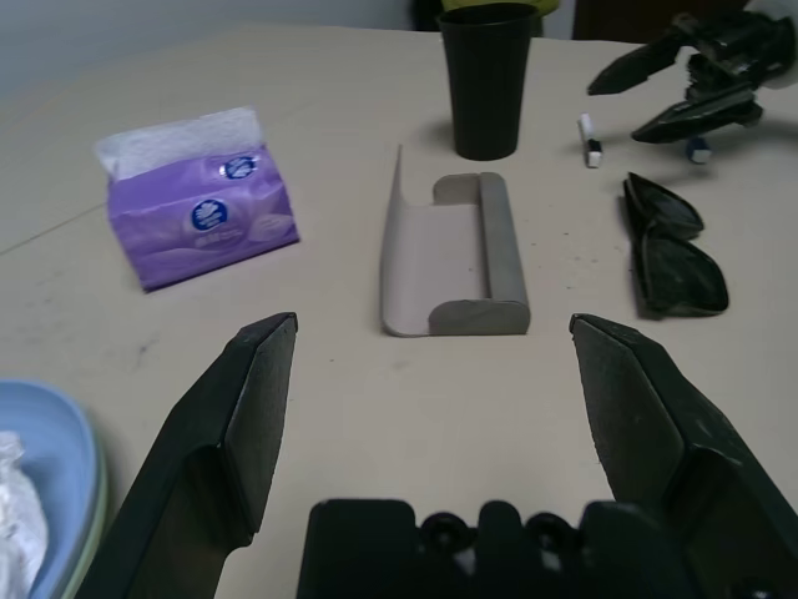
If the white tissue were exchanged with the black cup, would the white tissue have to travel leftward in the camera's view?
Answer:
no
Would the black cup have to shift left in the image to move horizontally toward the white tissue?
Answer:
yes
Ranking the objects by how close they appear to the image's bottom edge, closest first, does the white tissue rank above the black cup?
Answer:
yes
